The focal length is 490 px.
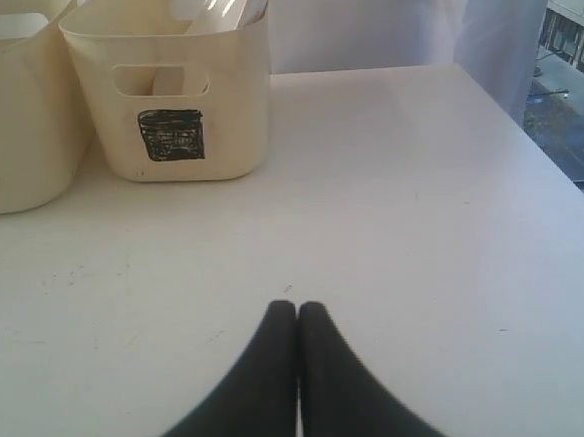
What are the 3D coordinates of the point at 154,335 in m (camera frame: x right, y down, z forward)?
(-0.093, 0.079, 0.337)

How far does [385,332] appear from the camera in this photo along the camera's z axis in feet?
1.090

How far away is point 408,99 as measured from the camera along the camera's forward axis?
2.091 feet

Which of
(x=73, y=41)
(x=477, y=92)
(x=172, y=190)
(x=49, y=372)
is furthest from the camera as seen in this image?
(x=477, y=92)

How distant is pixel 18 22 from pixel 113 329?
39.7 cm

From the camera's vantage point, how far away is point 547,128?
6.721ft

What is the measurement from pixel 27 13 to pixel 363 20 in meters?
0.432

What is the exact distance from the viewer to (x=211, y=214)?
450 millimetres

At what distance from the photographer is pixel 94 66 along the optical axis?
39.4 cm

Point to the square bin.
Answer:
(178, 94)

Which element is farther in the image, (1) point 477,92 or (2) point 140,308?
(1) point 477,92

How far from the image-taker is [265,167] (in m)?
0.514

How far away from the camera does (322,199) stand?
462 millimetres

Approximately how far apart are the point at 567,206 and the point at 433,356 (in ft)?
0.697

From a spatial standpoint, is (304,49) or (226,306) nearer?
(226,306)

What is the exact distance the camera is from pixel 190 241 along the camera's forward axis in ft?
1.377

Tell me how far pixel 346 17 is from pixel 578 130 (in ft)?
5.603

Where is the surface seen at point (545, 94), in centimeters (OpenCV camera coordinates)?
(119.1, -58.4, 233.0)
